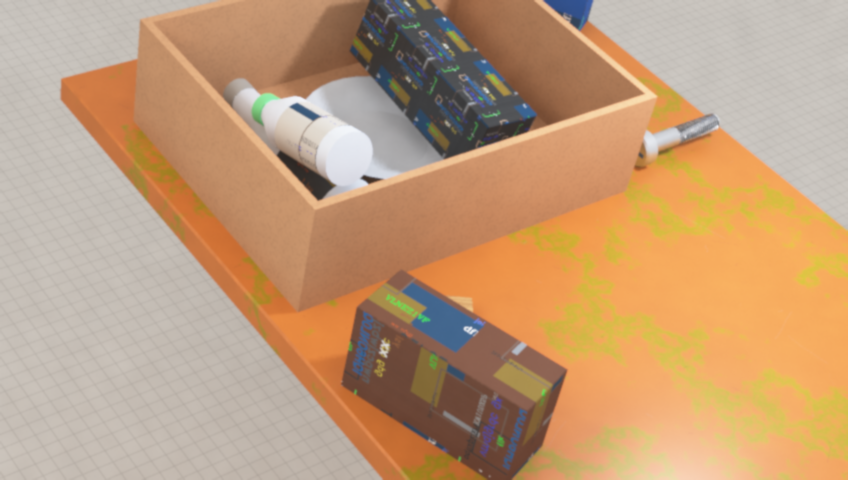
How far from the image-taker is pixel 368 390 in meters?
1.29

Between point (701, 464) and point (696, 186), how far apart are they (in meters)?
0.39

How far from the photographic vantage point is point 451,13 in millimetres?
1711

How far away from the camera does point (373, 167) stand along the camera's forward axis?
5.020 ft

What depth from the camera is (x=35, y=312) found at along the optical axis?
7.829 feet

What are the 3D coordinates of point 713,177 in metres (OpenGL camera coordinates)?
(0.304, 0.066, -1.629)

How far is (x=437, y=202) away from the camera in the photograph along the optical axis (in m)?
1.39

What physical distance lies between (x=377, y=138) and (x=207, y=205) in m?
0.20

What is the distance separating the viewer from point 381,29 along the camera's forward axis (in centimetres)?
155.5

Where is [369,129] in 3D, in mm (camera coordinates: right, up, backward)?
(-55, 112, -1577)

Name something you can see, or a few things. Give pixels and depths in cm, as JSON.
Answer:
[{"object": "bottle", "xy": [314, 137], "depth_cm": 137.0}, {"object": "box", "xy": [438, 77], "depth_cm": 150.7}]

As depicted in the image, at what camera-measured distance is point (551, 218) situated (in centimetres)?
153.0

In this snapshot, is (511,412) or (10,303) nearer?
(511,412)

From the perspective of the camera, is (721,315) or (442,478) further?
(721,315)

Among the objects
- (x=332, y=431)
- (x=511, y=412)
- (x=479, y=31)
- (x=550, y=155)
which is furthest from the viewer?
(x=332, y=431)

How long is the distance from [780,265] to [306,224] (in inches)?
19.97

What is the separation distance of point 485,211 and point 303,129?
0.631 ft

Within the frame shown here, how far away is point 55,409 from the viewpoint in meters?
2.25
